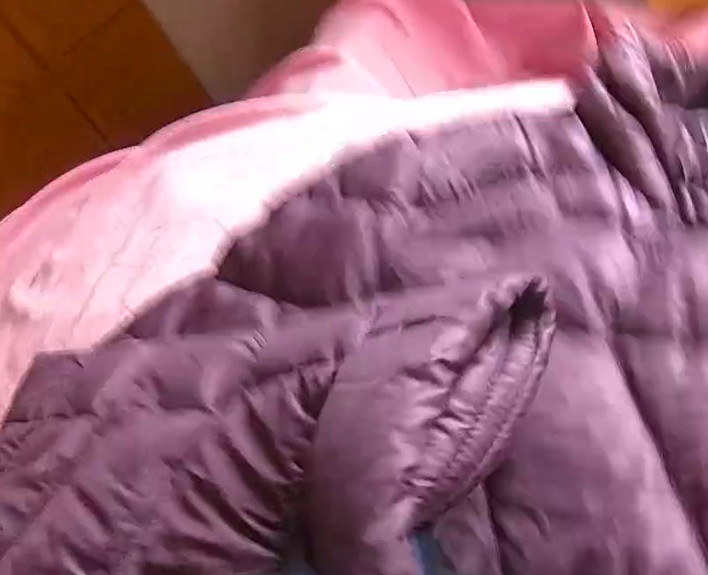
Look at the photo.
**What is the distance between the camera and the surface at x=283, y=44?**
1299 millimeters.

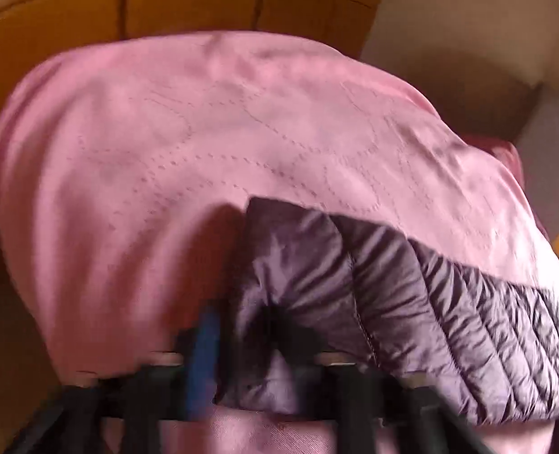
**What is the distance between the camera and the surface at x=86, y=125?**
220 millimeters.

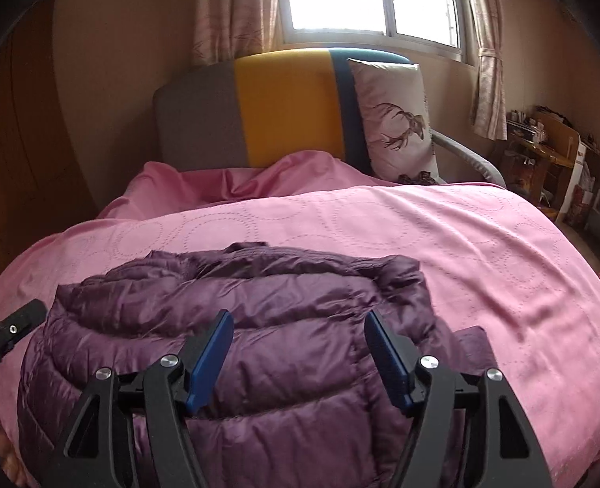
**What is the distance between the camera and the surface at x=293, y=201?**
393 millimeters.

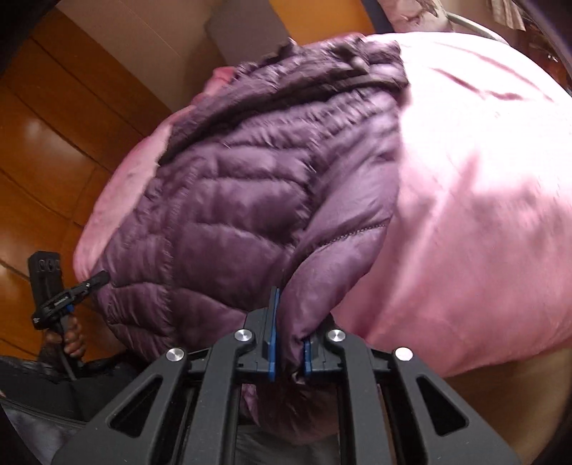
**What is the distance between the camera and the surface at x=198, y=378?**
65 millimeters.

